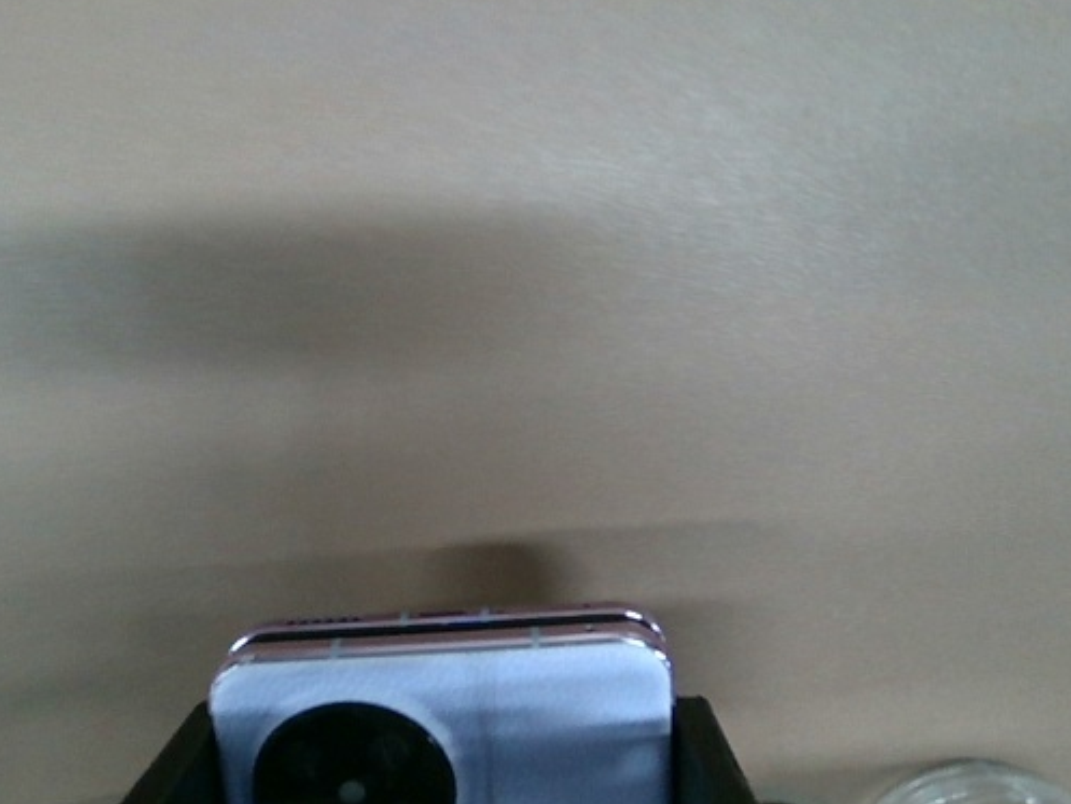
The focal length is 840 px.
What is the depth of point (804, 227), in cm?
16.7
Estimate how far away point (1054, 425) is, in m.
0.176
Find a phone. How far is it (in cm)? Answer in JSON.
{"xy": [447, 774], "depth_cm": 13.1}
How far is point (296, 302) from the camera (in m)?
0.168
